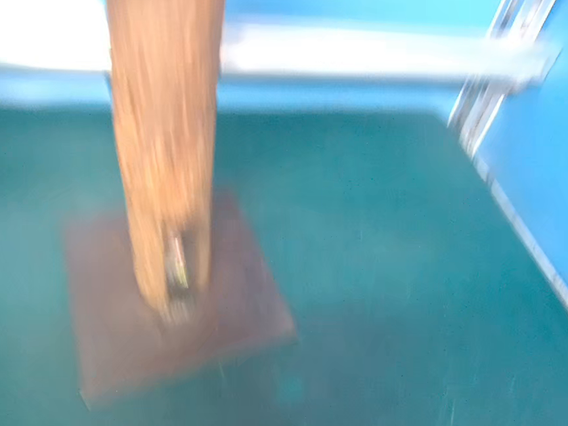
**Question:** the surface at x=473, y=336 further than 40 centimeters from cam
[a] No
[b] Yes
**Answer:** [a] No

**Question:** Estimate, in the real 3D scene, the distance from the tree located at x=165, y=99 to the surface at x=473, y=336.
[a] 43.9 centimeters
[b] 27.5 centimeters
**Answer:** [b] 27.5 centimeters

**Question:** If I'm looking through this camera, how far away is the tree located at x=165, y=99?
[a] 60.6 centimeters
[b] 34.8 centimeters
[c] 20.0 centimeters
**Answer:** [c] 20.0 centimeters

